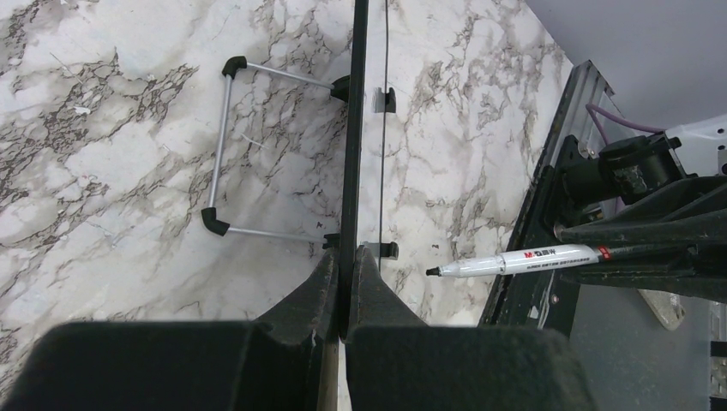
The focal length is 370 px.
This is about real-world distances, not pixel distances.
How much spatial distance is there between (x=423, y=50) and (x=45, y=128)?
0.39 metres

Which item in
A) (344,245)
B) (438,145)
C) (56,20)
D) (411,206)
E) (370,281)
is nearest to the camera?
(370,281)

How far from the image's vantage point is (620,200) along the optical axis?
60.6 centimetres

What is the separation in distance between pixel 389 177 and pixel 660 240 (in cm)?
26.1

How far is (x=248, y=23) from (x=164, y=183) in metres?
0.17

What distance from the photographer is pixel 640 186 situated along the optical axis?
451 millimetres

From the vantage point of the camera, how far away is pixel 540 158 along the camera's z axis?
554 mm

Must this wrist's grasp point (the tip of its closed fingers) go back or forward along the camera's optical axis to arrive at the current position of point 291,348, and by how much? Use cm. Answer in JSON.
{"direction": "back", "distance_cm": 10.7}

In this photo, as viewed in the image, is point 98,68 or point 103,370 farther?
point 98,68

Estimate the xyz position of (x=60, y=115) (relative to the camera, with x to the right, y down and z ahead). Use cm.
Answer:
(-21.0, -6.5, 25.2)

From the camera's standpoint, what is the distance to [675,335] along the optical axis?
0.64 metres

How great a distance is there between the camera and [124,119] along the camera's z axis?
272 mm

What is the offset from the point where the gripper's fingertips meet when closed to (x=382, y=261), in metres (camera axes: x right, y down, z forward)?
(0.023, 0.032, 0.213)

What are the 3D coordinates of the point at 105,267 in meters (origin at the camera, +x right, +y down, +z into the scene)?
(-0.174, 0.039, 0.245)

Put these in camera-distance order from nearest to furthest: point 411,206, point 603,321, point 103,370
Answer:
point 103,370
point 411,206
point 603,321

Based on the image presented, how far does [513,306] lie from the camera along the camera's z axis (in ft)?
1.46

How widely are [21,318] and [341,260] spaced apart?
0.732 feet

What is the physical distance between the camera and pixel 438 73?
1.560 feet

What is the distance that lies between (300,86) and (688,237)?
0.32 m

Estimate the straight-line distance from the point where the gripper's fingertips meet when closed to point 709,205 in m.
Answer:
0.16

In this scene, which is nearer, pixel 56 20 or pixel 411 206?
pixel 56 20

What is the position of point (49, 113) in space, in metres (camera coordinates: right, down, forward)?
(-0.215, -0.065, 0.248)

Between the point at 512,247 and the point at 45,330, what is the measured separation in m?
0.45

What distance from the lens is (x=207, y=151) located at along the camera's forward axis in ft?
0.98

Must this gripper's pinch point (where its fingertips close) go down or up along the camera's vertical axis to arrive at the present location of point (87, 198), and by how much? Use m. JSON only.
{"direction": "up", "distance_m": 0.027}

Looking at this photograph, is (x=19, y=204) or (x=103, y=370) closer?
(x=103, y=370)

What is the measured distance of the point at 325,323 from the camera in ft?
0.25
